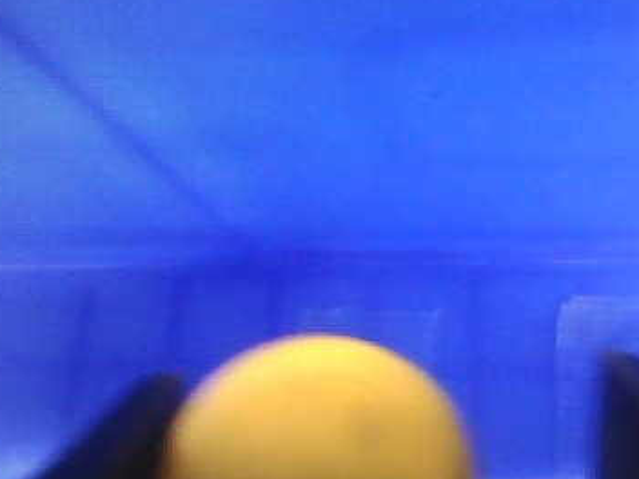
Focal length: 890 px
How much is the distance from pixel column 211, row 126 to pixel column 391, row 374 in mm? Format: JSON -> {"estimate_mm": 39}
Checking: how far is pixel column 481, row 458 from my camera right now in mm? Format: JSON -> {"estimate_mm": 160}
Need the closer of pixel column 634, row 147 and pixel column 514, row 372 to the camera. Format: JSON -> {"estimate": "pixel column 634, row 147"}
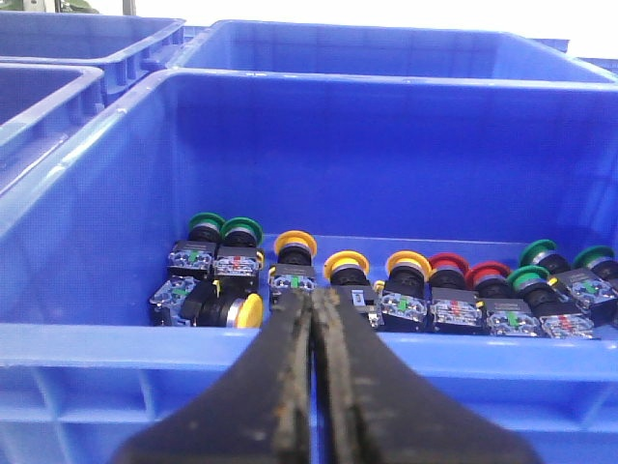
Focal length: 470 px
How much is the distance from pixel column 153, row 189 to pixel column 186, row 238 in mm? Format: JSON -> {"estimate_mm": 80}
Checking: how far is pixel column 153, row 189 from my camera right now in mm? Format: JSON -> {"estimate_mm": 352}
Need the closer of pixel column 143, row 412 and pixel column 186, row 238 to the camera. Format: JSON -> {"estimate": "pixel column 143, row 412"}
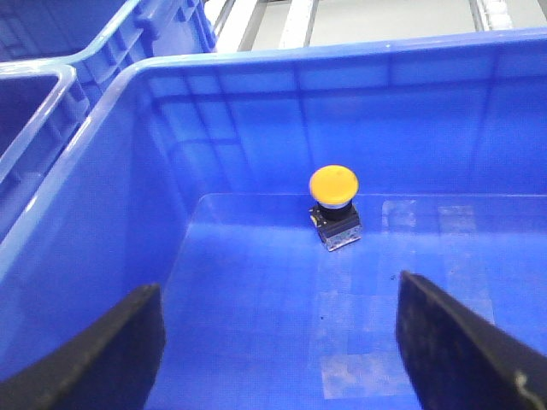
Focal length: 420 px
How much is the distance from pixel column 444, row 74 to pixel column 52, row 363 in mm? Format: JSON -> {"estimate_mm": 281}
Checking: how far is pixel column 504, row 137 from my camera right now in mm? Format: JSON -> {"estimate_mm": 316}
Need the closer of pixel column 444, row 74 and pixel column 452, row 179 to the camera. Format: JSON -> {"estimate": "pixel column 444, row 74"}
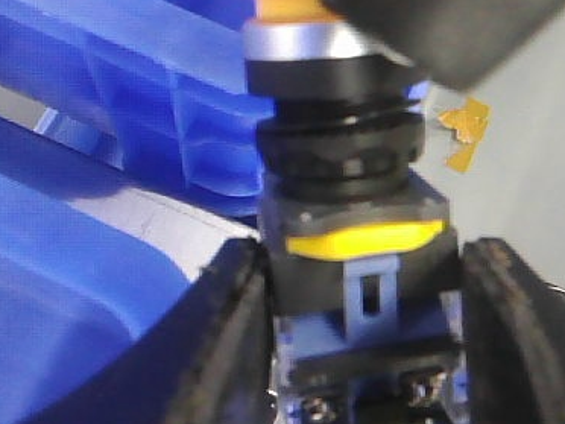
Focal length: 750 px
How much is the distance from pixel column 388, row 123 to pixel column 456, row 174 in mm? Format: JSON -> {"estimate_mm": 1170}
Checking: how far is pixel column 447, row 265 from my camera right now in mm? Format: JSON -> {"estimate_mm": 114}
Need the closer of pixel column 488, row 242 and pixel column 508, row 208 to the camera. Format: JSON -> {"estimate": "pixel column 488, row 242"}
